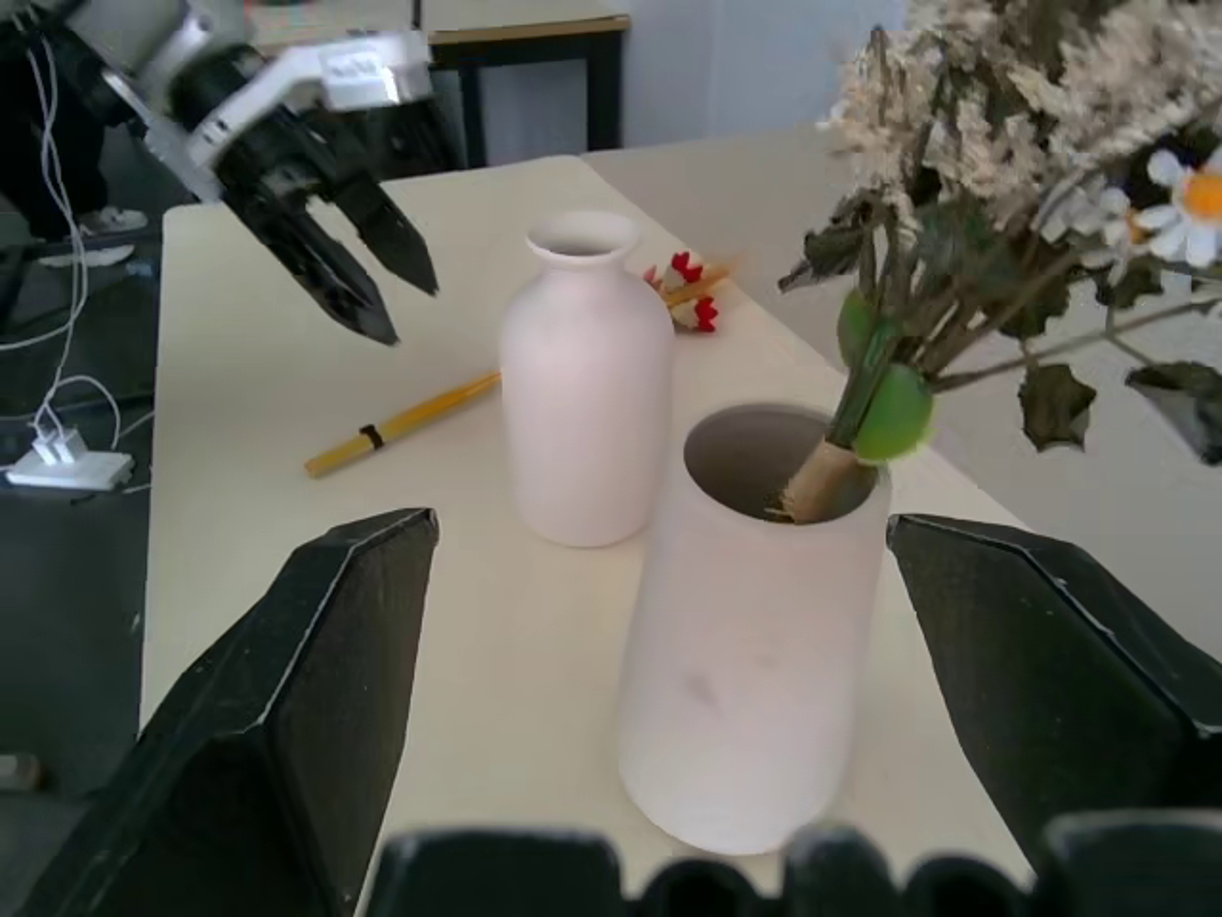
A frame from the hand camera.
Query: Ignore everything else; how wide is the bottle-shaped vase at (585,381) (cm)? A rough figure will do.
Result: 7 centimeters.
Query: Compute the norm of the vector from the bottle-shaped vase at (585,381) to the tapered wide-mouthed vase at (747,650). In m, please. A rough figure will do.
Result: 0.14 meters.
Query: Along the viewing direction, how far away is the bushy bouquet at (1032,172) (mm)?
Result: 135 millimeters.
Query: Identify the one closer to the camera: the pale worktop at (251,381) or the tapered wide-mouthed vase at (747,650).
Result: The tapered wide-mouthed vase.
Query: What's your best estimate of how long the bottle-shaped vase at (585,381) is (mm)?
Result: 151 millimeters.
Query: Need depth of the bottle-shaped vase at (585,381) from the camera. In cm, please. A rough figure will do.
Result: 30 centimeters.
